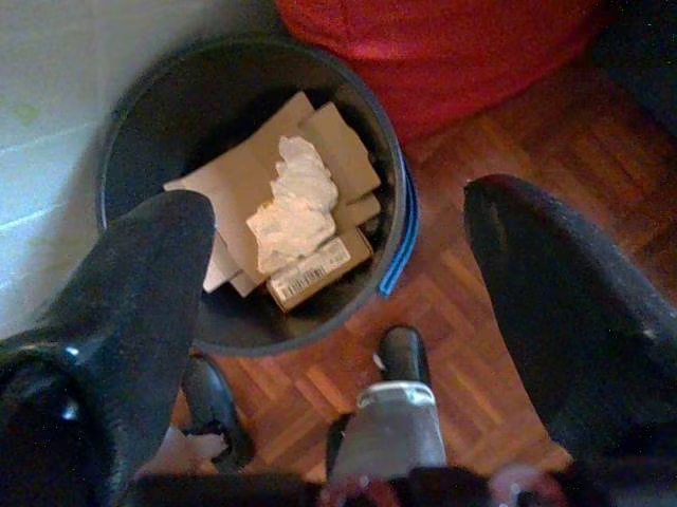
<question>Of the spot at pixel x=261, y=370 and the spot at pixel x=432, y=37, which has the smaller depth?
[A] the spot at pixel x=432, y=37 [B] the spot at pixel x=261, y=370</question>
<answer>A</answer>
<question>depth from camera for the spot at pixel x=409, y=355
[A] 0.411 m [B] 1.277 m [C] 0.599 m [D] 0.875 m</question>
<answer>C</answer>
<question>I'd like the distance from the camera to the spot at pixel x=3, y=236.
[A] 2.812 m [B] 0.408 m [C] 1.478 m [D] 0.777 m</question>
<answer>B</answer>
